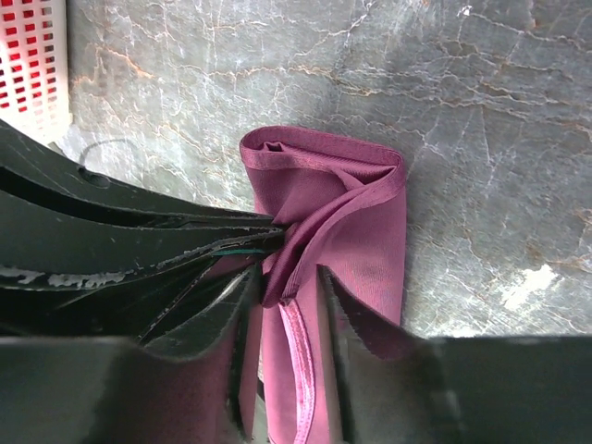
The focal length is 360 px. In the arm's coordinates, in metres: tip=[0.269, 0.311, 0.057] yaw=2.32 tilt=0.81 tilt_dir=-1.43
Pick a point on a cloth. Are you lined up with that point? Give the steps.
Cloth: at (334, 189)
Spot straight below the gripper: (289, 273)
Error right in the image ≈ 0.005 m
Error up in the image ≈ 0.031 m
Image right, in the arm's axes = (cos(yaw), sin(yaw)) = (cos(2.32), sin(2.32)) = (-0.681, 0.732)
Image up, in the arm's axes = (-sin(yaw), cos(yaw)) = (-0.732, -0.681)
Move = error right * image right + error up * image up = 0.005 * (-0.681, 0.732) + 0.031 * (-0.732, -0.681) = (-0.026, -0.017) m
New position = tip + move = (0.269, 0.311) + (-0.026, -0.017) = (0.243, 0.294) m
Distance to move = sqrt((-0.026)^2 + (-0.017)^2) = 0.031 m
Lined up (within 0.02 m)? 0.031 >= 0.02, so no
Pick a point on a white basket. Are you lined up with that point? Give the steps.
White basket: at (33, 62)
Spot straight below the gripper: (289, 273)
Error right in the image ≈ -0.279 m
Error up in the image ≈ 0.078 m
Image right, in the arm's axes = (cos(yaw), sin(yaw)) = (cos(2.32), sin(2.32)) = (-0.681, 0.732)
Image up, in the arm's axes = (-sin(yaw), cos(yaw)) = (-0.732, -0.681)
Move = error right * image right + error up * image up = -0.279 * (-0.681, 0.732) + 0.078 * (-0.732, -0.681) = (0.133, -0.257) m
New position = tip + move = (0.269, 0.311) + (0.133, -0.257) = (0.402, 0.054) m
Distance to move = sqrt(0.133^2 + (-0.257)^2) = 0.289 m
Lined up (within 0.02 m)? 0.289 >= 0.02, so no
